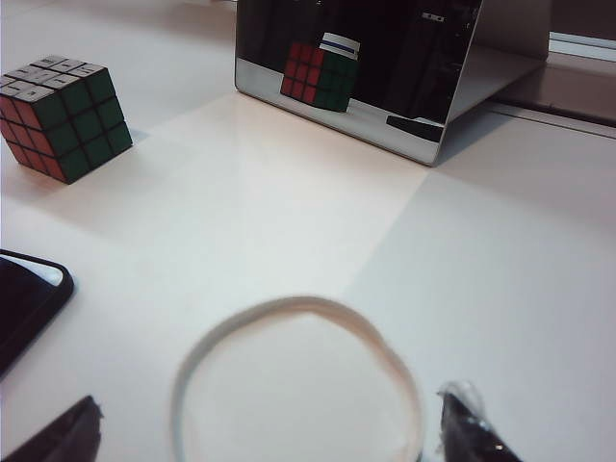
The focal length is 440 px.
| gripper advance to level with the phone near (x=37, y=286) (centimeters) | 10.2 |
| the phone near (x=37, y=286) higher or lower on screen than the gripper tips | higher |
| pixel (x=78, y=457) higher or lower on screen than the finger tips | lower |
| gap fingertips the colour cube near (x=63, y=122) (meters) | 0.250 |
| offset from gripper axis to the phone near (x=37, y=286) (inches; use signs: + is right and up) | -5.0, -2.1 |
